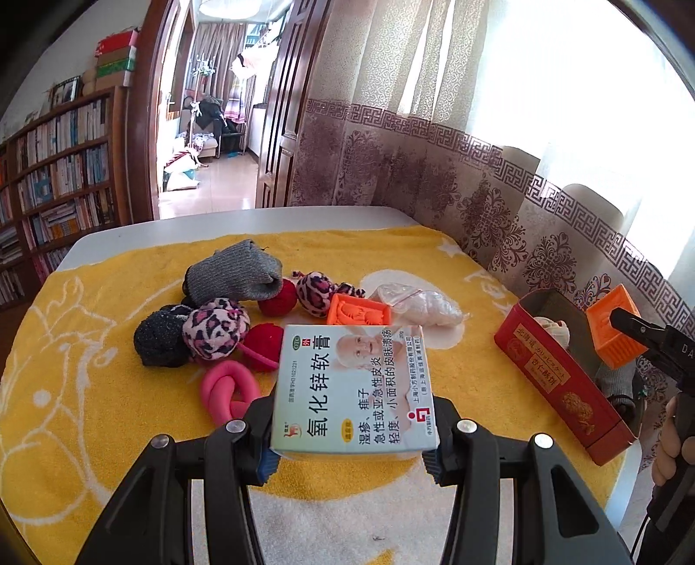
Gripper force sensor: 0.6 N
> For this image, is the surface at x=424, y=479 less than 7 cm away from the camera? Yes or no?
no
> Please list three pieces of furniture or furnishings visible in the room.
Bookshelf, table, curtains
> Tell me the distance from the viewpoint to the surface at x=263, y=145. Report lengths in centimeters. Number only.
133.9
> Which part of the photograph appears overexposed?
The window area
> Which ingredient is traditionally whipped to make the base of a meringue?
Egg whites
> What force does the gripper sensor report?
0.6 N
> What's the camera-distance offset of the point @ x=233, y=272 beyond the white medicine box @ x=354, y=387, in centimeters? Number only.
13.8
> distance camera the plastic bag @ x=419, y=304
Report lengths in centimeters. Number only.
29.2
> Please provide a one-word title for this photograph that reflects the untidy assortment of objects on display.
Clutter
